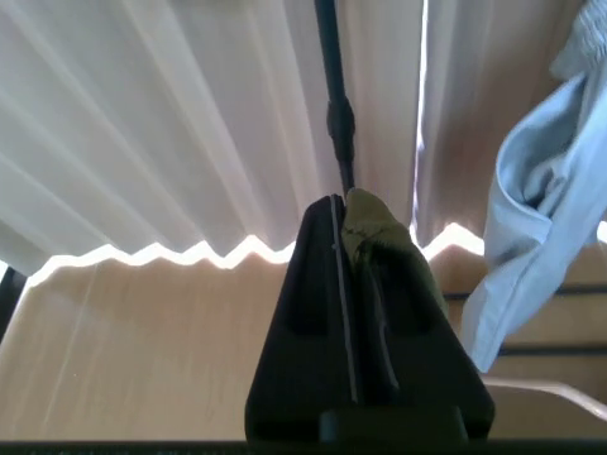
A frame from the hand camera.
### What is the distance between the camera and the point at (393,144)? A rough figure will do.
~90 cm

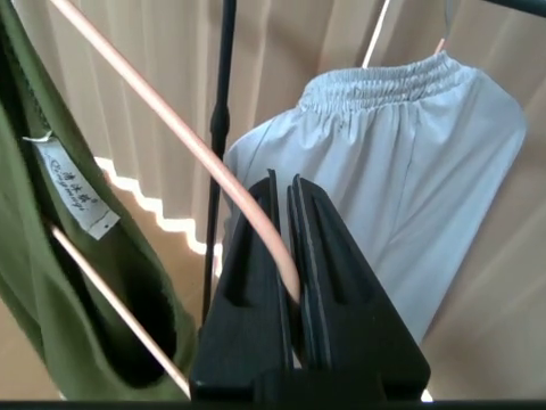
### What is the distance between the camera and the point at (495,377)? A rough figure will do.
~92 cm

